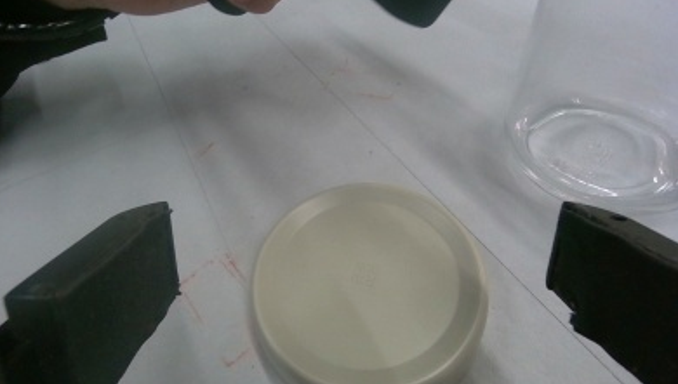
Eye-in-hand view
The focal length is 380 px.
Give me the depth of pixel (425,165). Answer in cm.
The depth is 18.6 centimetres.
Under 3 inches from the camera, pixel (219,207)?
No.
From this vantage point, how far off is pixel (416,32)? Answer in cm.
26.5 centimetres.
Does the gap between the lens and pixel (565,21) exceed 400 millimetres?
No.
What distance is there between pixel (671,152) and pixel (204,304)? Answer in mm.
The distance is about 216 millimetres.
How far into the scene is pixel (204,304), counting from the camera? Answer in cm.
Its depth is about 15.0 centimetres.
